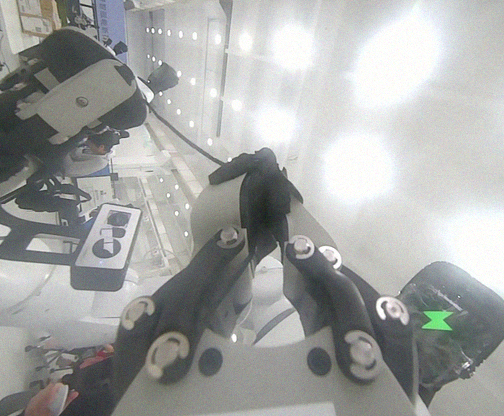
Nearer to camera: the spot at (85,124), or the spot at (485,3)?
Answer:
The spot at (85,124)
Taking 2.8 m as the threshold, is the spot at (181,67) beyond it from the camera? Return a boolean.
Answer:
True
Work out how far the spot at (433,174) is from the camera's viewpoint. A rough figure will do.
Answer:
Approx. 3.5 m
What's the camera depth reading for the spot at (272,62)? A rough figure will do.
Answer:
Approx. 5.1 m
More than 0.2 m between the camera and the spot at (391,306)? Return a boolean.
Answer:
False
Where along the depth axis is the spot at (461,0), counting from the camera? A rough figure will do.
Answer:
Approx. 2.7 m
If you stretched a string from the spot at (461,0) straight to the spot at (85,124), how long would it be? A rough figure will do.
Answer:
Approx. 4.6 m
